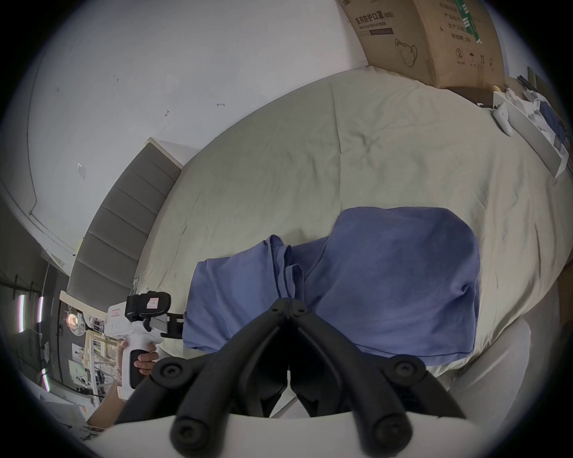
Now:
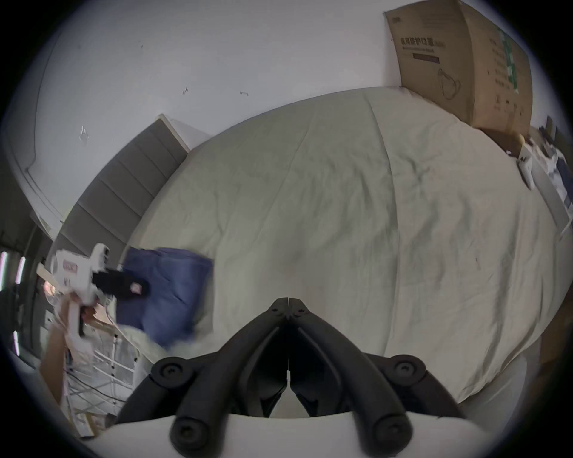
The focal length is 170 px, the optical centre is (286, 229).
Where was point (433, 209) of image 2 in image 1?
[380, 175]
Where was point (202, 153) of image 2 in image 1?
[192, 167]
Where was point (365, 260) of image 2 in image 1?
[311, 233]
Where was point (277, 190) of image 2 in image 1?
[247, 189]
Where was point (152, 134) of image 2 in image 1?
[145, 158]
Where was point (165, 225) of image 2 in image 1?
[167, 237]
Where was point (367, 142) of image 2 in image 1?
[323, 128]
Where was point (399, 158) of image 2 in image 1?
[351, 135]
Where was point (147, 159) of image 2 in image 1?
[144, 182]
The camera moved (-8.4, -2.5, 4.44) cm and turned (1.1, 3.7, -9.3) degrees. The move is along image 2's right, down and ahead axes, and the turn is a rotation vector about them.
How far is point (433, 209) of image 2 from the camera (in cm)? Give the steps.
In image 1: (380, 175)
Lens distortion: too large to triangulate
Depth ≈ 19.8 cm
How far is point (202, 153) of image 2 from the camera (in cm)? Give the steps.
In image 1: (192, 167)
Lens distortion: too large to triangulate
Depth ≈ 80.0 cm
